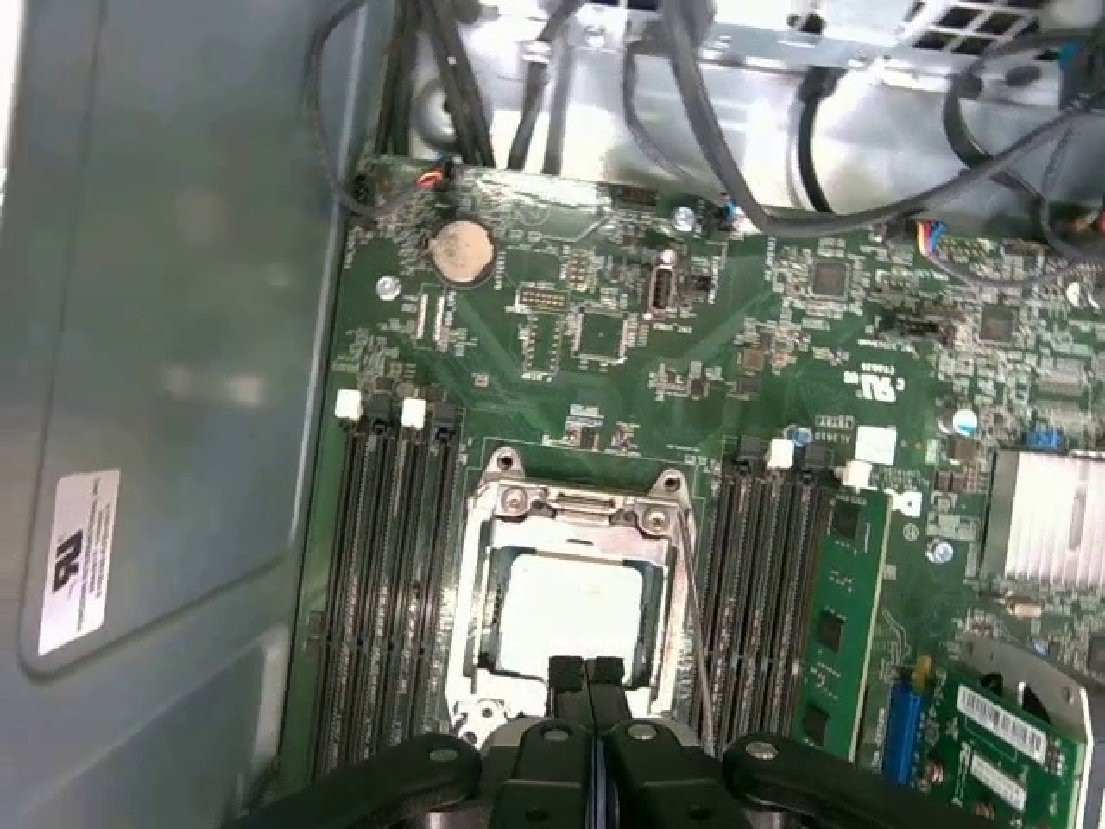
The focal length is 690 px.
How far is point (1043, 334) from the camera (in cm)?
22.9
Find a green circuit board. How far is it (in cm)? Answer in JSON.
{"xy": [624, 346], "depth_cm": 22.9}
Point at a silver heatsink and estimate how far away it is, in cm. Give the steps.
Location: (1045, 527)
Edges: (1042, 582), (1055, 457)
Size in the image = sqrt((1055 - 1042)^2 + (582 - 457)^2) = 126 px
True size ≈ 4.1 cm
Depth = focal length * true size / size in the image = 690 * 4.1 / 126 = 22.5 cm
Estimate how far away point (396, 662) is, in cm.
22.6
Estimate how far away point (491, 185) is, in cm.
22.8
